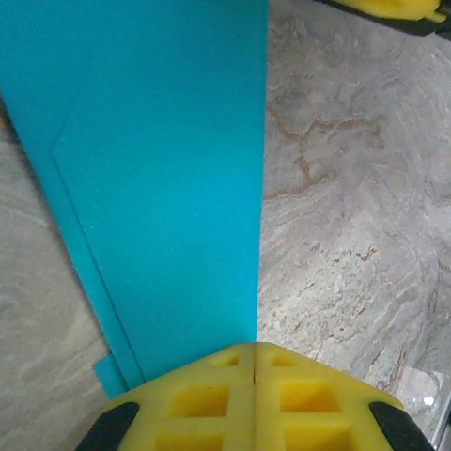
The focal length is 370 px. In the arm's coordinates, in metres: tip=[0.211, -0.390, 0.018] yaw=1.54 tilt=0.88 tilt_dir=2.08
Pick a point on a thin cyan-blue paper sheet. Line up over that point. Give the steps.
Thin cyan-blue paper sheet: at (133, 99)
Spot straight below the gripper: (236, 358)
Error right in the image ≈ -0.032 m
Error up in the image ≈ 0.059 m
Image right, in the arm's axes = (cos(yaw), sin(yaw)) = (cos(1.54), sin(1.54)) = (0.031, 1.000)
Image up, in the arm's axes = (-sin(yaw), cos(yaw)) = (-1.000, 0.031)
Move = error right × image right + error up × image up = -0.032 × (0.031, 1.000) + 0.059 × (-1.000, 0.031) = (-0.060, -0.030) m
Goal = tip + move = (0.211, -0.390) + (-0.060, -0.030) = (0.151, -0.420) m
Length of the move = √((-0.060)² + (-0.030)²) = 0.067 m
Lined up to begin with (within 0.02 m)? 0.067 ≥ 0.02, so no
